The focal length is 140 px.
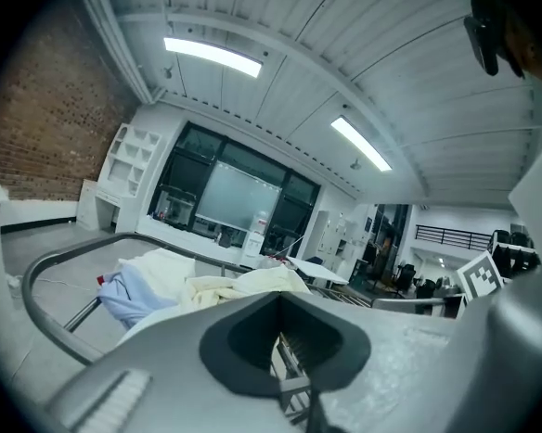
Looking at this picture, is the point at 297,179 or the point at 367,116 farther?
the point at 297,179

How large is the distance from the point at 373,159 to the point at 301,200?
1.962 meters

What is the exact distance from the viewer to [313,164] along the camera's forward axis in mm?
3036

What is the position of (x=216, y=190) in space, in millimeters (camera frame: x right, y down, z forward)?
(-1142, -552, 2835)

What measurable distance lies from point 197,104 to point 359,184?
4.057 metres

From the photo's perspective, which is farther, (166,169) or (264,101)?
(166,169)

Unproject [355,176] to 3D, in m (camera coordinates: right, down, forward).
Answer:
(1.985, -0.960, 2.919)

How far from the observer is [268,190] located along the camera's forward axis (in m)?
3.200

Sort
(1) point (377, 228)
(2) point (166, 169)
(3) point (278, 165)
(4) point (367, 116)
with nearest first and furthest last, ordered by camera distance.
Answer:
(4) point (367, 116)
(2) point (166, 169)
(3) point (278, 165)
(1) point (377, 228)

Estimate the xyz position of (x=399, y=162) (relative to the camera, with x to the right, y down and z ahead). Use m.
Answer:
(2.134, -0.934, 1.749)

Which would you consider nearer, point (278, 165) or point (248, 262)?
point (248, 262)

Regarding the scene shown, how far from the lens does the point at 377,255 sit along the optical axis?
13.317 feet

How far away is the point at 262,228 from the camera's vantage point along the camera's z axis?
2635 millimetres

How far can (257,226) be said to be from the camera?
2601mm

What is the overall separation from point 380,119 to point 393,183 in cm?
180.5

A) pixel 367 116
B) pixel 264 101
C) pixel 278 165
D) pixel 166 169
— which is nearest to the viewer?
pixel 367 116

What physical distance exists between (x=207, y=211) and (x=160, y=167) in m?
1.293

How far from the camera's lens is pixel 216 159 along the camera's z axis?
276.6cm

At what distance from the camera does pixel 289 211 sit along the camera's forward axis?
338.4 cm

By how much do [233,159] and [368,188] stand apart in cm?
338.7

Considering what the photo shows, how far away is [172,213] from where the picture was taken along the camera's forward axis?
2605 mm

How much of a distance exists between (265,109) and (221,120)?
3.036 ft

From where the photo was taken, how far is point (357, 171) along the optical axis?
105.12 inches
